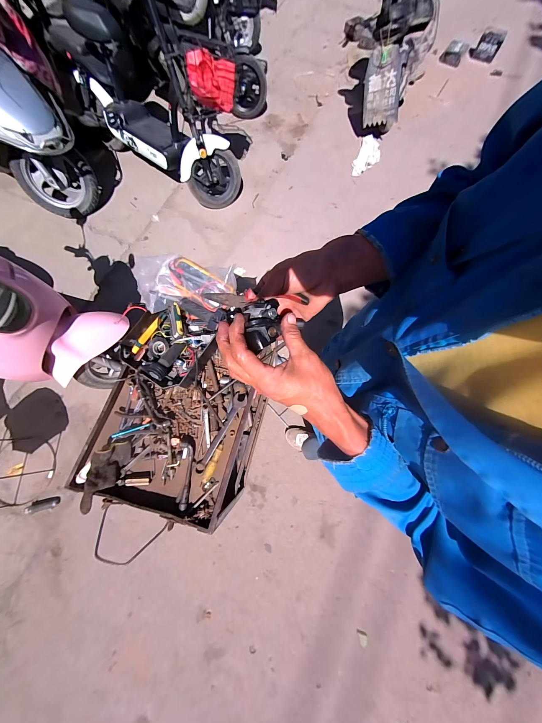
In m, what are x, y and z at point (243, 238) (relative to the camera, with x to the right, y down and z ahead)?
(-0.180, -0.809, 1.669)

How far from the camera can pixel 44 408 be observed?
1342 mm

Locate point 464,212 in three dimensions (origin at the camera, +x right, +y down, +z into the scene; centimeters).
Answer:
(17.2, -13.2, 22.4)

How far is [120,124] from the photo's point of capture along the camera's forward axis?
1.448 metres

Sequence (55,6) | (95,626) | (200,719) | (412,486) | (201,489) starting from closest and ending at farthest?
1. (412,486)
2. (201,489)
3. (200,719)
4. (95,626)
5. (55,6)

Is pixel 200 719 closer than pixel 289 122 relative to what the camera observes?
Yes

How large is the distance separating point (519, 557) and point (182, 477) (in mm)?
661

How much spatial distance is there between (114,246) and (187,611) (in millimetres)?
1990

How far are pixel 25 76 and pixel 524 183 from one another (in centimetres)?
202.9

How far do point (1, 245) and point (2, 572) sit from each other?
175.4cm

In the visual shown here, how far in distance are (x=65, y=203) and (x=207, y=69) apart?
1.085 meters

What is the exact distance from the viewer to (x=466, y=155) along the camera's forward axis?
1.793 meters

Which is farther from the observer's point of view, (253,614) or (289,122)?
(289,122)

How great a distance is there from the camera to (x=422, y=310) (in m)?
0.251

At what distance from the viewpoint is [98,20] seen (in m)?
1.141

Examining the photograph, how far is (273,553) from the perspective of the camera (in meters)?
1.164

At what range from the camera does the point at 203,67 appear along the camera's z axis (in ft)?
3.858

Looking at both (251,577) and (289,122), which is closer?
(251,577)

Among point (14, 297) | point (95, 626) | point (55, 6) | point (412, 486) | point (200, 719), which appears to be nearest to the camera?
point (412, 486)

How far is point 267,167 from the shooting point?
1.767 m

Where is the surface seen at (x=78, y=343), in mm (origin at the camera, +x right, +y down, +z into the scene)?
(-791, -75, 1042)

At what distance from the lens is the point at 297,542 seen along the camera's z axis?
1.178 meters

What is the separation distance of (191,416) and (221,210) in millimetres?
1516
